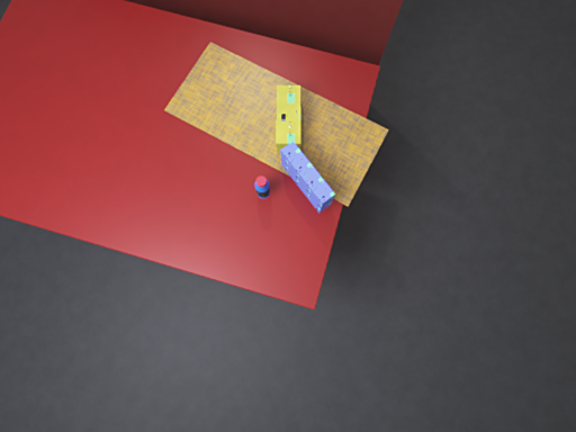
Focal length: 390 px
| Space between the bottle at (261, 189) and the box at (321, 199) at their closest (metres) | 0.080 |
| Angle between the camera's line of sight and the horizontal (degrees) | 77 |
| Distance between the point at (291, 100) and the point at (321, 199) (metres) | 0.347 |
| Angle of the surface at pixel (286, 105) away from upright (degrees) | 90 |
